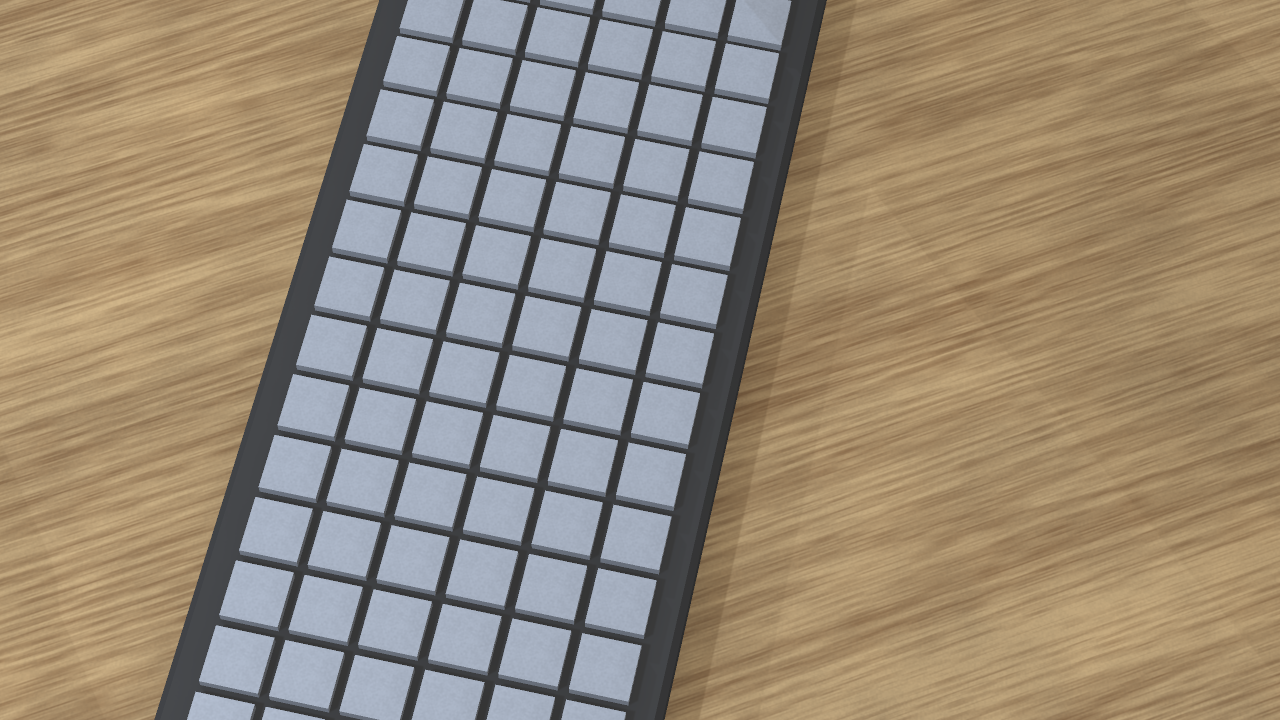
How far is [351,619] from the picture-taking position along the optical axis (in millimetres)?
738

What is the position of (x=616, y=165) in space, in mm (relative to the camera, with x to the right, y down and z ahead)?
(-7, -56, 801)

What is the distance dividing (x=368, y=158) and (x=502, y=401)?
0.286 feet

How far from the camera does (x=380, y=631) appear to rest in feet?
2.415

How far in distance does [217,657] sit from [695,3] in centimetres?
24.3

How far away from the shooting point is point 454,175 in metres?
0.799

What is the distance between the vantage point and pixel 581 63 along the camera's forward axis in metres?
0.820

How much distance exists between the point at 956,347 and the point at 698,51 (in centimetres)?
11.6

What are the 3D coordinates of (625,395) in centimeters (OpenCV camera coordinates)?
(-0.4, 1.0, 76.8)

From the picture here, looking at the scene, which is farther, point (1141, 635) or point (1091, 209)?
point (1091, 209)

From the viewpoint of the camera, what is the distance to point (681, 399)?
76.8 centimetres

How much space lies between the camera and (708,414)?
0.769 meters

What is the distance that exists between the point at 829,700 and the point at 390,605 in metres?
0.120

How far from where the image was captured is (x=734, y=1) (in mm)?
831

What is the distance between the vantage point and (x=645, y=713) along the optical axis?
730 mm

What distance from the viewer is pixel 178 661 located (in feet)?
2.411

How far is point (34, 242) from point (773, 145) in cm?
21.6

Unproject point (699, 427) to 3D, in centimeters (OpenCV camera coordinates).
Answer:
(1.6, 1.9, 76.8)

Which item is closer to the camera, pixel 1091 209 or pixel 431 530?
pixel 431 530

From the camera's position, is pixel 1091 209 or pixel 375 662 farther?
pixel 1091 209

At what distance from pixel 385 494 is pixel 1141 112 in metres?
0.257
